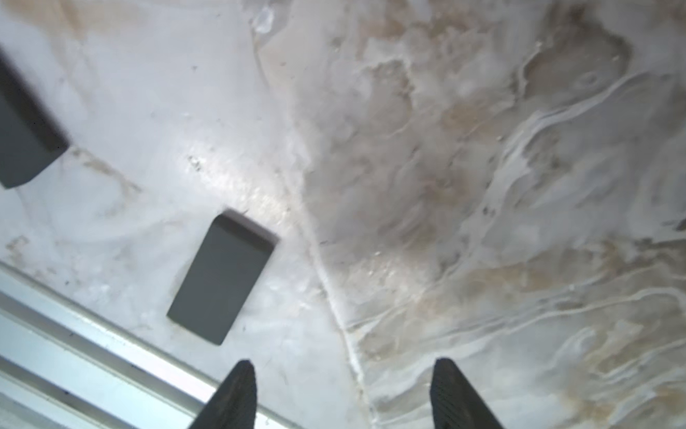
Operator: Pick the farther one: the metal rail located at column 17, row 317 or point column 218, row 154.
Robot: The metal rail located at column 17, row 317 is further.
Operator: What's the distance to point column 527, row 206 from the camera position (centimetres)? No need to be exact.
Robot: 13cm or so.
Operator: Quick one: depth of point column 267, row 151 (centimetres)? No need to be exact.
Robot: About 13cm from the camera.
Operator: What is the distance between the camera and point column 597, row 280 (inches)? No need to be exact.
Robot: Estimated at 5in.
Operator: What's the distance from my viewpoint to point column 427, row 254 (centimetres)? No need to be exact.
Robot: Point column 427, row 254 sits about 14cm away.
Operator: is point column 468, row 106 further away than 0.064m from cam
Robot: Yes.
